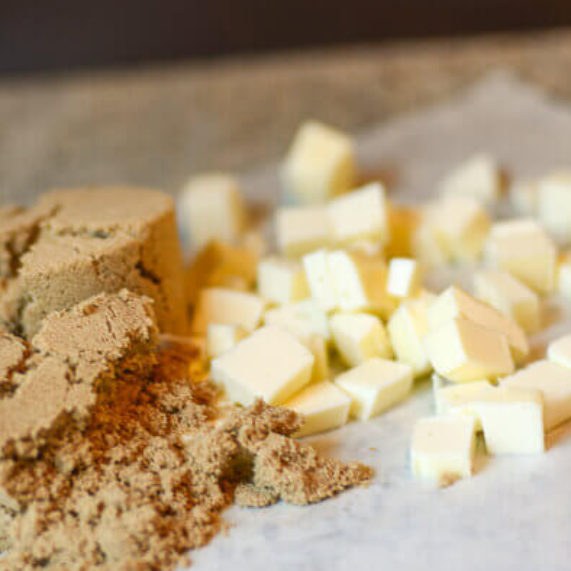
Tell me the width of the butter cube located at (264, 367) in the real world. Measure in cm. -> Approx. 2.2 centimeters
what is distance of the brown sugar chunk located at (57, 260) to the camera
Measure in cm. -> Approx. 34.5 centimeters
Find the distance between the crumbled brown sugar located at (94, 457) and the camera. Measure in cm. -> Approx. 32.1 centimeters
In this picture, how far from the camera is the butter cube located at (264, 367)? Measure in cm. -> Approx. 34.2 centimeters
